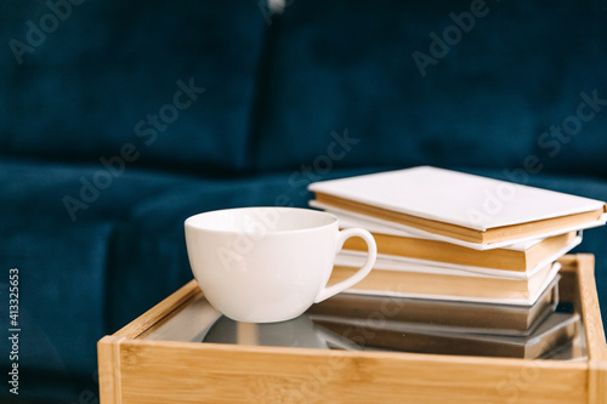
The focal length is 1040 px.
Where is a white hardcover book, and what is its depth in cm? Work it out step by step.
Pixel: (454, 268)
Opposite edges: (335, 261), (578, 244)
Apparent size = sqrt((578 - 335)^2 + (261 - 244)^2) = 244 px
Real size ≈ 18.9 cm
Distance = focal length * real size / apparent size = 1040 * 18.9 / 244 = 80.6 cm
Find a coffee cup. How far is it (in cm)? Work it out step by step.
Pixel: (270, 261)
Opposite edges: (189, 261), (374, 259)
Apparent size = sqrt((374 - 189)^2 + (261 - 259)^2) = 185 px
Real size ≈ 12.5 cm
Distance = focal length * real size / apparent size = 1040 * 12.5 / 185 = 70.3 cm
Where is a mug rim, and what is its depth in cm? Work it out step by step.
Pixel: (233, 232)
Opposite edges: (183, 222), (336, 218)
Apparent size = sqrt((336 - 183)^2 + (222 - 218)^2) = 153 px
Real size ≈ 10.6 cm
Distance = focal length * real size / apparent size = 1040 * 10.6 / 153 = 72.1 cm
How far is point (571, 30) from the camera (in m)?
1.012
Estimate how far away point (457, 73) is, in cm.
103.6
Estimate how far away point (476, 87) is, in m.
1.029
